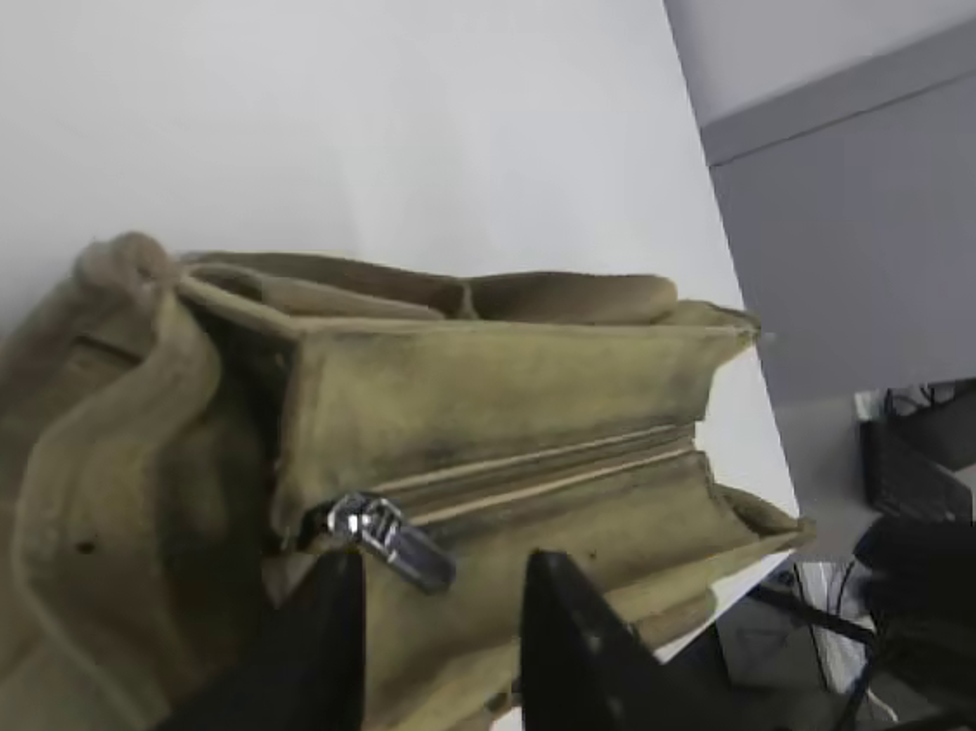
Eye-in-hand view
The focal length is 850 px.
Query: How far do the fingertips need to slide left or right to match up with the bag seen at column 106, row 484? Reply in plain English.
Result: Seen from the wrist camera, the bag seen at column 106, row 484 is offset from the fingertips by 5.9 cm left.
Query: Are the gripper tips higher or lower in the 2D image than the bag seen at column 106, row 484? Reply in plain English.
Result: The gripper tips are lower in the 2D image.
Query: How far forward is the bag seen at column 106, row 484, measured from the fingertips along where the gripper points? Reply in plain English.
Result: Along the tool axis, the bag seen at column 106, row 484 sits beyond the tool tip by 3.3 cm.
